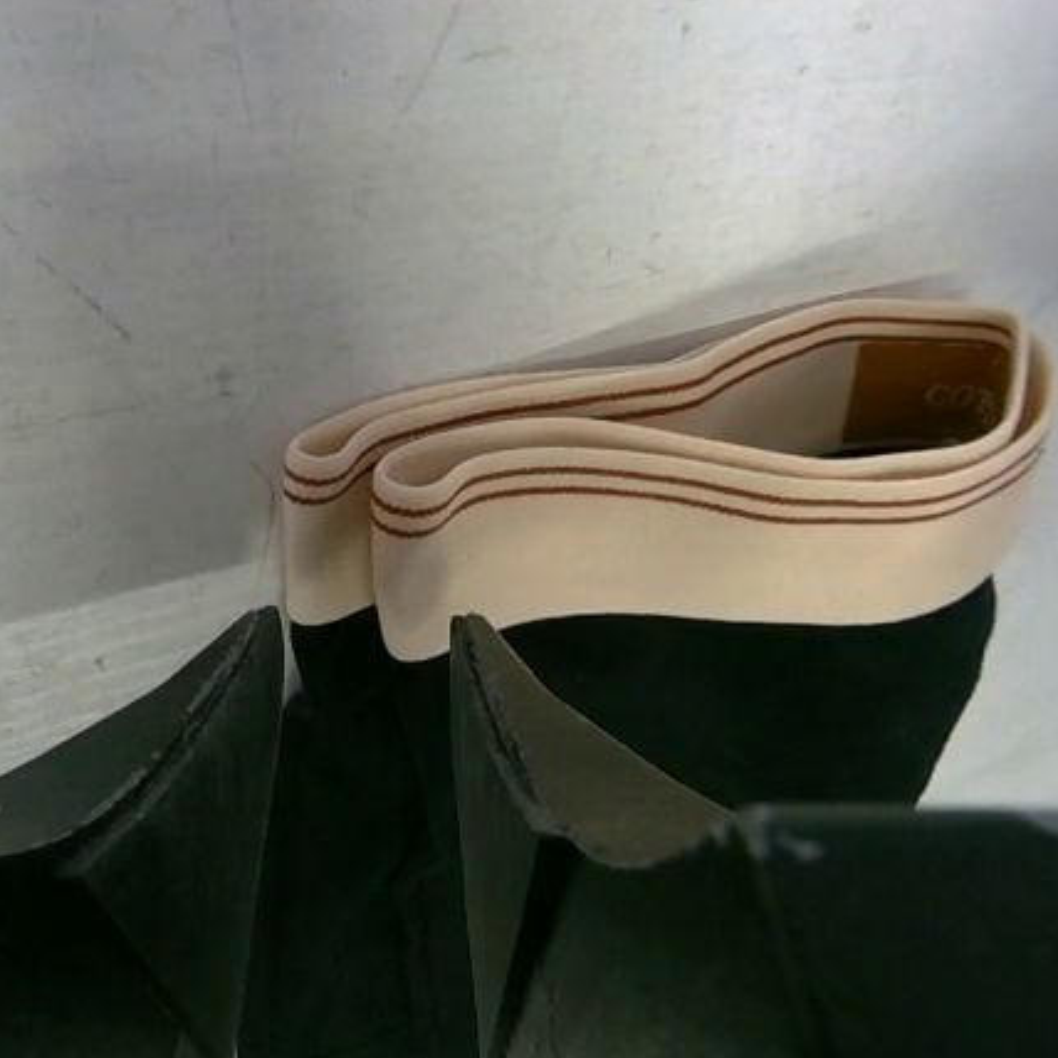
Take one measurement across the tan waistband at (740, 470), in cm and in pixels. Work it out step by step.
Real span ≈ 12.7 cm
Opposite edges: (284, 508), (1041, 446)
Span in pixels = √((1041 − 284)² + (508 − 446)²) = 760 px
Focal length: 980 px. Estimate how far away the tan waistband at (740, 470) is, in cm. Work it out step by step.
Depth = focal length × real span / span in pixels = 980 × 12.7 / 760 = 16.4 cm
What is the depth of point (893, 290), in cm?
19.3
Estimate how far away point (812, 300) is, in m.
0.185
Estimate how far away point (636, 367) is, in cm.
16.8
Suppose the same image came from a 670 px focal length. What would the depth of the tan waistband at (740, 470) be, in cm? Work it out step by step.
Depth = focal length × real span / span in pixels = 670 × 12.7 / 760 = 11.2 cm
